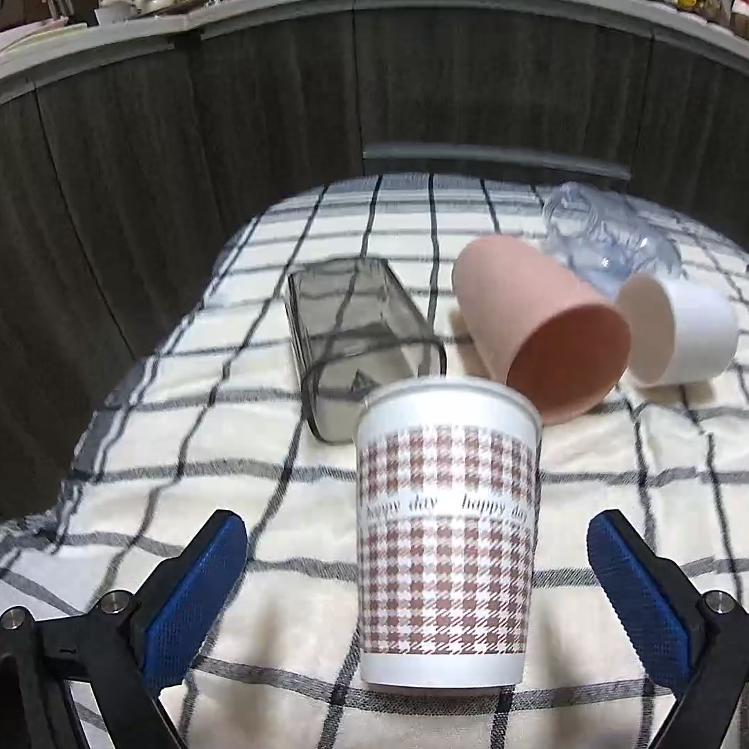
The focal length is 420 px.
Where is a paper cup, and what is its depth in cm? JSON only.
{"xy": [446, 534], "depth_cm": 11.4}
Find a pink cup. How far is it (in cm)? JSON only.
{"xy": [536, 326], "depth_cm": 17.2}
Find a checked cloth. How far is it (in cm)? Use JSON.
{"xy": [732, 478], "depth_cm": 18.5}
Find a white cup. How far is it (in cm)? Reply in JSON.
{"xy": [677, 331], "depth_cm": 19.0}
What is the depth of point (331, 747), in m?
0.111
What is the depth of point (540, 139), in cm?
74.4
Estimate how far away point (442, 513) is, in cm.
11.7
